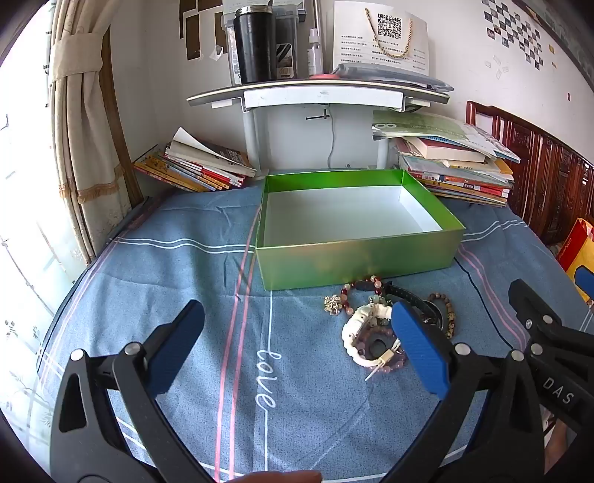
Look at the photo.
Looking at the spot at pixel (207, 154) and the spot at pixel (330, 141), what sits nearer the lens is the spot at pixel (207, 154).
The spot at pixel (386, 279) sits 29.0 cm from the camera.
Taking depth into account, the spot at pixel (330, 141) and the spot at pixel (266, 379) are 60.1 cm apart.
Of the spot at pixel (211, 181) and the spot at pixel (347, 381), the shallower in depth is the spot at pixel (347, 381).
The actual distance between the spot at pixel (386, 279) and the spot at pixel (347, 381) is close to 15.1 cm.
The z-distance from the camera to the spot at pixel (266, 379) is 19.3 cm.
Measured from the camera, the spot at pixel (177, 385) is 17.9 cm away.
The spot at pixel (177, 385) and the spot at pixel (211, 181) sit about 45.0 cm from each other.
